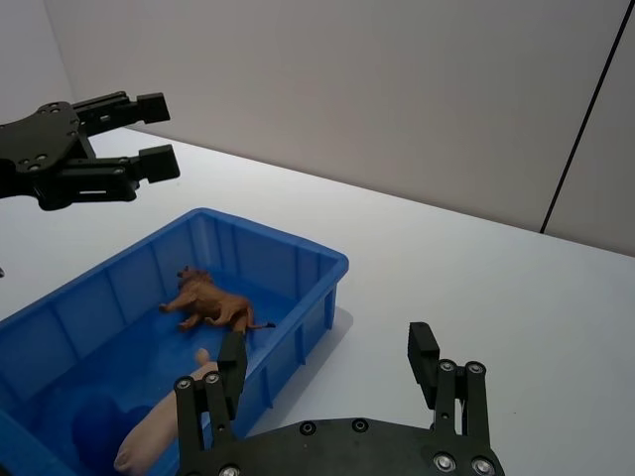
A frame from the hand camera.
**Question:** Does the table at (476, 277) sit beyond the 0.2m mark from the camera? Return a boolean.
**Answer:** True

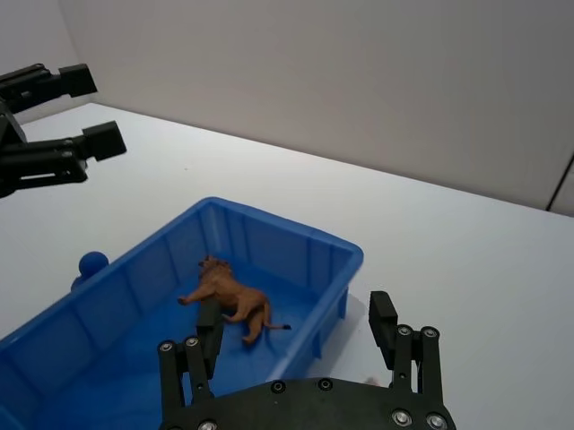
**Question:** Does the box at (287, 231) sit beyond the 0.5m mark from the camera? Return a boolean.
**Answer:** False

